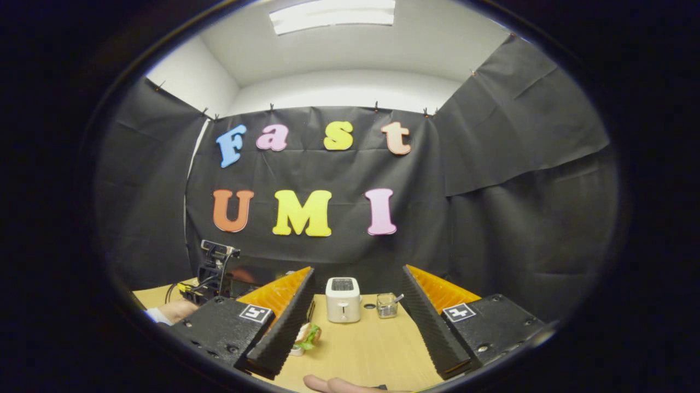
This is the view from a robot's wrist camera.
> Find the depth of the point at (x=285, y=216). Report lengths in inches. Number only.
39
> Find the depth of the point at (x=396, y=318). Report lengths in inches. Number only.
22
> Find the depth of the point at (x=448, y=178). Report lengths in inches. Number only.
40
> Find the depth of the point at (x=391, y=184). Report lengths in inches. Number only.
42
